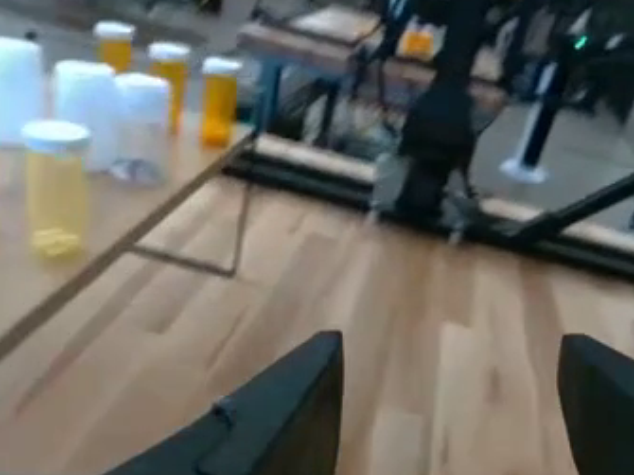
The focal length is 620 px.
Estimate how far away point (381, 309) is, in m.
0.600
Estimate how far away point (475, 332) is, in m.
0.603
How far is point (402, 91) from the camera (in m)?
1.710
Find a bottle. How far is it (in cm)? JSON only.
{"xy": [55, 139], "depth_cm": 26.4}
